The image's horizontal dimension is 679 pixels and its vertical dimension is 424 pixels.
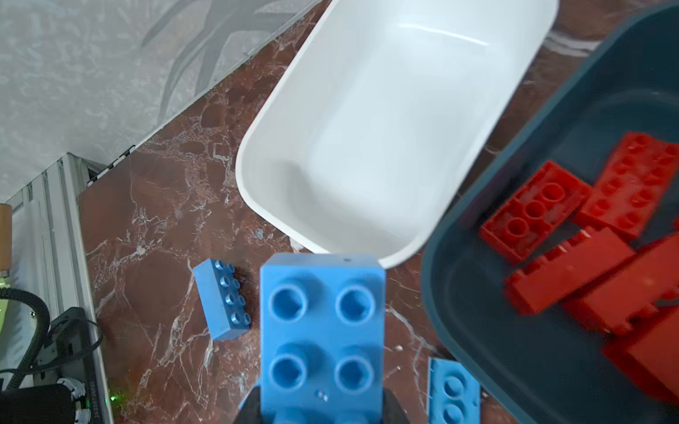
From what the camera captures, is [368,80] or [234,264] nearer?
[234,264]

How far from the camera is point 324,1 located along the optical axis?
368 mm

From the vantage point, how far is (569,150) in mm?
243

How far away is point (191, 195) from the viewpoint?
0.327m

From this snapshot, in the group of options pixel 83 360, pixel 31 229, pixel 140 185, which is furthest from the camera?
pixel 31 229

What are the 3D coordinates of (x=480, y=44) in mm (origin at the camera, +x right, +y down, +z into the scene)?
(122, -136, 284)

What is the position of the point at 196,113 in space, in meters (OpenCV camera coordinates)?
(-0.176, -0.113, 0.365)

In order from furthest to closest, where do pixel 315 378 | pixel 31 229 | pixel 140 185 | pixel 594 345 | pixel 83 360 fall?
pixel 31 229
pixel 140 185
pixel 83 360
pixel 594 345
pixel 315 378

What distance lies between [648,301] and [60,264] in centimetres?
53.8

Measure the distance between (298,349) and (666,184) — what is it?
25.3cm

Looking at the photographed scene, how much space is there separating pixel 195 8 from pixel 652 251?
476 millimetres

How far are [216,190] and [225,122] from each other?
0.264 feet

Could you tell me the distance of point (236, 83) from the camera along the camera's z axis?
36.3cm

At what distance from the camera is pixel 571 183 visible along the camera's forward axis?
0.714 feet

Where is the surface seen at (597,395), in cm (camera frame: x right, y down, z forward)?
(15.5, 10.4, 19.1)

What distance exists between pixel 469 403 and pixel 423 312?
6.0 cm

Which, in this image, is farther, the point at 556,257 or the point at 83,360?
the point at 83,360

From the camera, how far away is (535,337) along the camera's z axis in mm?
209

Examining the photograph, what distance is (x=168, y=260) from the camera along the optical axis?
307 mm

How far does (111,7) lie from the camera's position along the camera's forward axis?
1.077ft

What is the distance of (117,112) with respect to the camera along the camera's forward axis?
40.5cm

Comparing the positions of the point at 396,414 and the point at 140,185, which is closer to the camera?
the point at 396,414

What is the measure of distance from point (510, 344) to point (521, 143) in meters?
0.124
